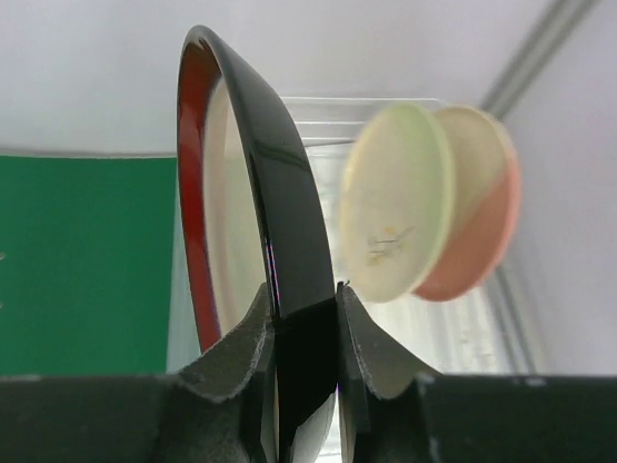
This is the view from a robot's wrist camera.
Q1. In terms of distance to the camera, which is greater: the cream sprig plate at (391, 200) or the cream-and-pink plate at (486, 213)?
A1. The more distant is the cream sprig plate.

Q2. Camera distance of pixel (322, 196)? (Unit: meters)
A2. I'd say 0.586 meters.

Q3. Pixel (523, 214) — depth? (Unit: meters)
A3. I'd estimate 0.556 meters.

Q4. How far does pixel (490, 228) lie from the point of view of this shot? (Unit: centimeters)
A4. 39.8 centimeters from the camera.

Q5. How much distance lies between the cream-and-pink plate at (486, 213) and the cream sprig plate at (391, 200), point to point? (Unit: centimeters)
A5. Close to 10.0 centimeters.

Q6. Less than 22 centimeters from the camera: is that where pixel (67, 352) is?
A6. no

